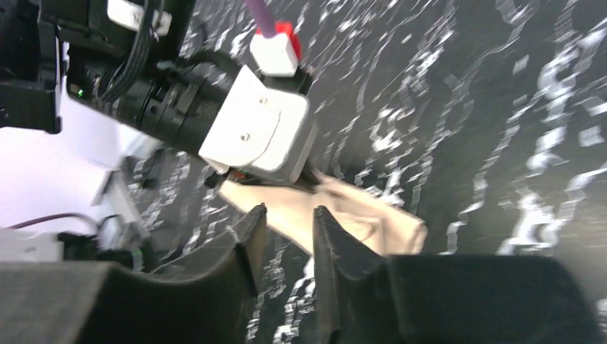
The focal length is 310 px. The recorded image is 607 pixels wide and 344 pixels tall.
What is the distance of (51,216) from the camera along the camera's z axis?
2.216 ft

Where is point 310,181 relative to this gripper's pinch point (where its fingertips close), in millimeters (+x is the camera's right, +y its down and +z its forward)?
(14, -11, 152)

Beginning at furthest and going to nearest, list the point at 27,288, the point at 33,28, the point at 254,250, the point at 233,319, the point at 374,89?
the point at 374,89 > the point at 33,28 > the point at 254,250 > the point at 233,319 > the point at 27,288

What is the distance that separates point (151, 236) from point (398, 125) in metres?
0.460

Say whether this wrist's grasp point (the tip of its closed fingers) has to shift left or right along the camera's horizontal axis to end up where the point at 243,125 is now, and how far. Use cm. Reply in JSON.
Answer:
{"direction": "left", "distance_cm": 2.1}

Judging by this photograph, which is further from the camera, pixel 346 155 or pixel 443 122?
pixel 346 155

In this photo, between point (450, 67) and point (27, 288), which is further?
point (450, 67)

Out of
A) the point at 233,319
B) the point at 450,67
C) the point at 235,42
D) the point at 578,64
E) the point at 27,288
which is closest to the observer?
the point at 27,288

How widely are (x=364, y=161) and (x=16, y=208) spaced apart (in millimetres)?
735

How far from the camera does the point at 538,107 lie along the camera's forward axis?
0.695ft

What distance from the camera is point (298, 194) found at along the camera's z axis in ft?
1.050

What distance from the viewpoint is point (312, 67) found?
0.362 m

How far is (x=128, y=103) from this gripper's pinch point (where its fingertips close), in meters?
0.131

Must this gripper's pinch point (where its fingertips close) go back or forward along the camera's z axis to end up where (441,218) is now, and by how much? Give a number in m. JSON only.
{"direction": "forward", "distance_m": 0.089}

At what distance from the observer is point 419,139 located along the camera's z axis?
0.859 ft

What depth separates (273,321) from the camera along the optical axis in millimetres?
323

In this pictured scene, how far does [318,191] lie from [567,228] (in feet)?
0.617

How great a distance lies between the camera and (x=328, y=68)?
34.6cm

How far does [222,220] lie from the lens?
411 millimetres

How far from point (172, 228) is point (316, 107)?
1.022 feet

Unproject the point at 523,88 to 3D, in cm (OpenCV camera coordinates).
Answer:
(15.7, -6.2, 22.0)

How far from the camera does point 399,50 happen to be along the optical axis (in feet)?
0.958

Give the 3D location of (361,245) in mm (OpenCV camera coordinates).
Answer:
(17, 21, 91)

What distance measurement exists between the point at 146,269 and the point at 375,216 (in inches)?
17.06

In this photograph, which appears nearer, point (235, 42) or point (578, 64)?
point (578, 64)

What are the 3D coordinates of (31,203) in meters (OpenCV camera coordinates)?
(-0.569, 0.060, 0.642)

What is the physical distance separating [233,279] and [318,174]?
0.788 feet
